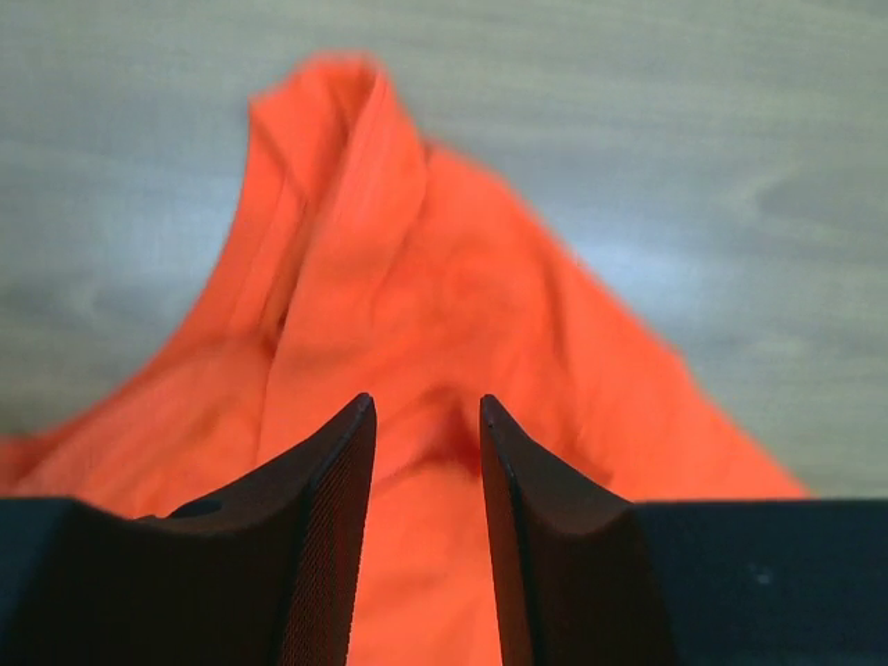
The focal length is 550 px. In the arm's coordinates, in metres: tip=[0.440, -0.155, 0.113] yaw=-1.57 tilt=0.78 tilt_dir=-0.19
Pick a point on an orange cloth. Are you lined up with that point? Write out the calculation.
Orange cloth: at (383, 269)
Going straight down, the gripper lands at: (395, 358)
Gap right in the picture ≈ -0.005 m
Gap up in the picture ≈ 0.039 m
Picture right, in the arm's axes = (cos(yaw), sin(yaw)) = (cos(-1.57), sin(-1.57)) = (0.001, -1.000)
Picture up, in the arm's axes = (-sin(yaw), cos(yaw)) = (1.000, 0.001)
Move = gap right × picture right + gap up × picture up = -0.005 × (0.001, -1.000) + 0.039 × (1.000, 0.001) = (0.039, 0.005) m
New position = tip + move = (0.440, -0.155) + (0.039, 0.005) = (0.479, -0.150) m
Distance to move = √(0.039² + 0.005²) = 0.039 m
Lined up (within 0.02 m)? 0.039 ≥ 0.02, so no
